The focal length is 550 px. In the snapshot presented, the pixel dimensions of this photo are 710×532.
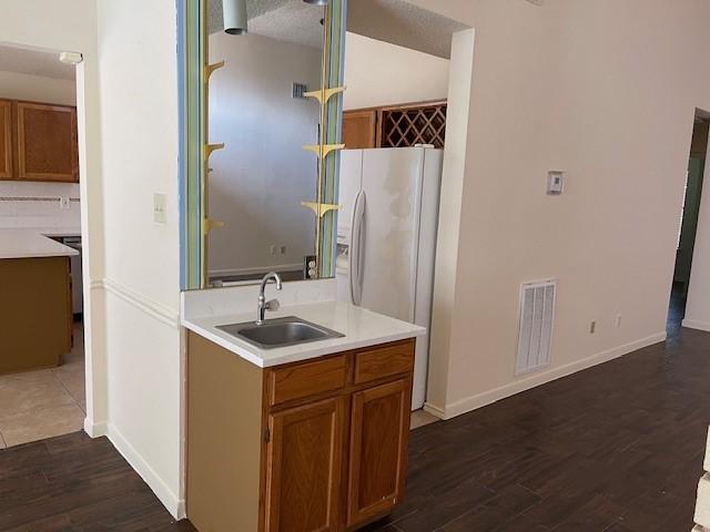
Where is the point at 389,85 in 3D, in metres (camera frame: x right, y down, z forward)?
(0.37, -1.91, 5.81)

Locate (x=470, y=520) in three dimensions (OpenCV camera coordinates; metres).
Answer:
(0.52, 1.15, 2.48)

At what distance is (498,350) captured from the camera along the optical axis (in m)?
3.82

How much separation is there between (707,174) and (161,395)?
638cm

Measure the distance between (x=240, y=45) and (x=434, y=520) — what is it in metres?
2.27

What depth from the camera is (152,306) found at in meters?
2.48

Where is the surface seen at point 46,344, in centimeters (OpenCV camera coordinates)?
(-231, 58, 411)

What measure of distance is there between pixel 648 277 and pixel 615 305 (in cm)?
69

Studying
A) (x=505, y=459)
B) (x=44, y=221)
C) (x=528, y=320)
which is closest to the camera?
(x=505, y=459)

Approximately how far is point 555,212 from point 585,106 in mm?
837

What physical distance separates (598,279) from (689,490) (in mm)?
2136

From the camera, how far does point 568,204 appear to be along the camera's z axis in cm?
416

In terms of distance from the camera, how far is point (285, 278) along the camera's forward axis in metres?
2.62

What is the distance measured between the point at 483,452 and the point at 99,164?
264 centimetres

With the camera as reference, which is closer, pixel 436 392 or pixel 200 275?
pixel 200 275

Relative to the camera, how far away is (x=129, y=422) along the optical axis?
2854mm

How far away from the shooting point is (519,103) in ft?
11.7

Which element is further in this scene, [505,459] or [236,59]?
[505,459]

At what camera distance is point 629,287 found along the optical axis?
16.6 feet

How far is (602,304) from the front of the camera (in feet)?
15.6

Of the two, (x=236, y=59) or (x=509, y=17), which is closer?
(x=236, y=59)

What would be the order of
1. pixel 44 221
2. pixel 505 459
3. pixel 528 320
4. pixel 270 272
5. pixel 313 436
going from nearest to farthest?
pixel 313 436
pixel 270 272
pixel 505 459
pixel 528 320
pixel 44 221

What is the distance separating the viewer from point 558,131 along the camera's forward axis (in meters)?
3.92
